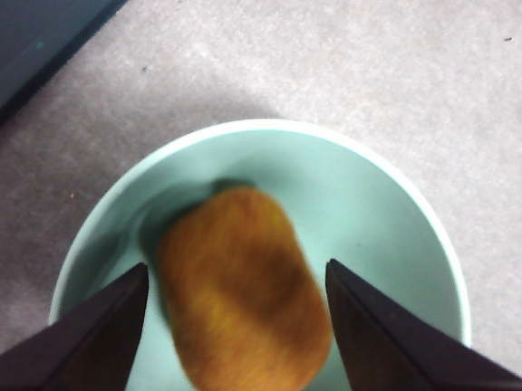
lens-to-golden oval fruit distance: 5in
